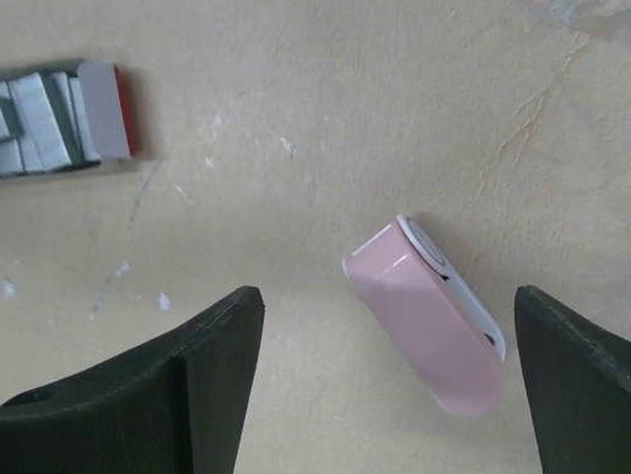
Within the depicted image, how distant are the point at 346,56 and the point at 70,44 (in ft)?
0.361

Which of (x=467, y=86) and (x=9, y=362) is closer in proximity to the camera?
(x=467, y=86)

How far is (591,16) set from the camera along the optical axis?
168mm

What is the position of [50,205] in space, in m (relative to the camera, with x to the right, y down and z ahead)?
(-0.106, -0.013, 0.235)

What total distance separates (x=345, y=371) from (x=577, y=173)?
0.113 m

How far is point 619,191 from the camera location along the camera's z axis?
17.2 centimetres

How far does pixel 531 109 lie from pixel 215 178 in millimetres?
119

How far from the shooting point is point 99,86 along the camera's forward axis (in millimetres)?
206

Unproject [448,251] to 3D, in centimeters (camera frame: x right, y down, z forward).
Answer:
(4.8, 0.5, 19.1)

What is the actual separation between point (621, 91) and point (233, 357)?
0.149 m

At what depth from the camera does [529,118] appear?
177 millimetres

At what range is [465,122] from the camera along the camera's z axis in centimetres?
18.4

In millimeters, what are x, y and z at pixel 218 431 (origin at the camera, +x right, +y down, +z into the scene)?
(-20, 41, 116)

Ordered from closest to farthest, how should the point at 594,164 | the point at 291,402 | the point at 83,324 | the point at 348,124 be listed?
the point at 594,164
the point at 348,124
the point at 291,402
the point at 83,324

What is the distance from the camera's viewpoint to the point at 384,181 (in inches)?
7.67

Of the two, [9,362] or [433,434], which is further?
[9,362]

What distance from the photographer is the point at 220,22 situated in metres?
0.205

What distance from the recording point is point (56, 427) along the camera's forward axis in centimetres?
6.3

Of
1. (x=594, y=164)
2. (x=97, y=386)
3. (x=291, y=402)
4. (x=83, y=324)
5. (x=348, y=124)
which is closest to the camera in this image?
(x=97, y=386)

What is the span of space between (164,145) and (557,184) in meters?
0.148

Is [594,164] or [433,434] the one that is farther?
[433,434]

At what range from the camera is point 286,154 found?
0.669 feet

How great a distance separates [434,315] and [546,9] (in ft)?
0.358
